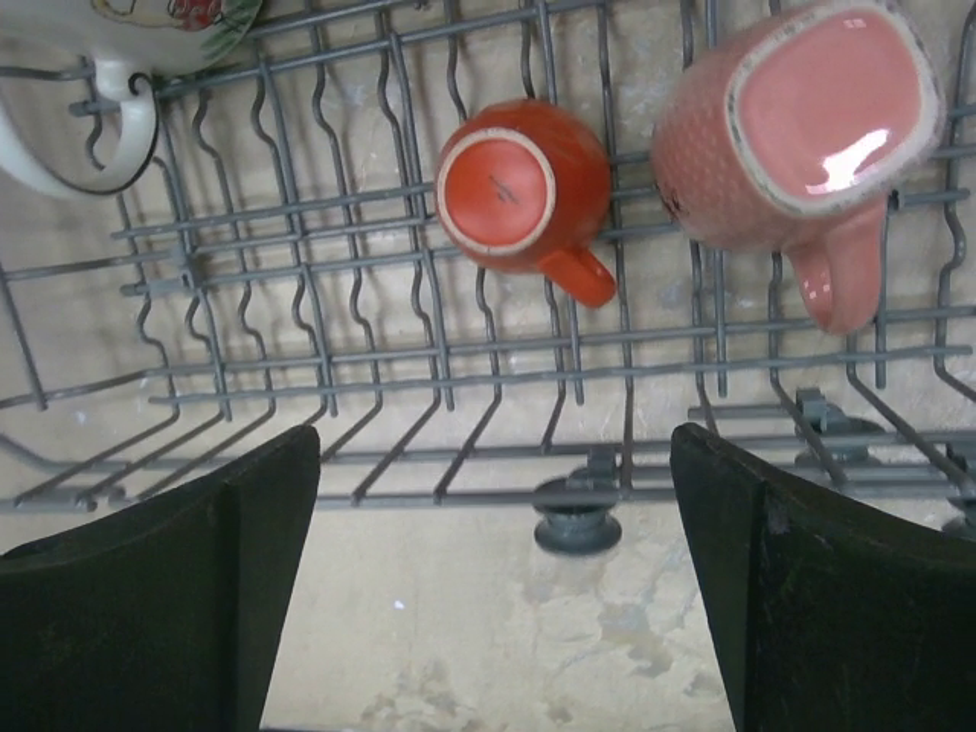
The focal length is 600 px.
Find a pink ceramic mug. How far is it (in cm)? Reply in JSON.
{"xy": [787, 133], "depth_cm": 13.4}
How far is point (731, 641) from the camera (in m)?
0.111
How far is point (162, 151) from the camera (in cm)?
27.5
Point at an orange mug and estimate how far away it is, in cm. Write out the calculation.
Location: (523, 174)
Opposite edges: (519, 101), (526, 270)
Size in pixels = √((526 - 519)² + (270 - 101)²) = 169 px
Actual size ≈ 5.5 cm
Distance from the camera = focal length × actual size / size in pixels = 600 × 5.5 / 169 = 19.5 cm
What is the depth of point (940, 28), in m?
0.201
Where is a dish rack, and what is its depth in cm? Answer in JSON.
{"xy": [185, 258], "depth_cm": 28.5}
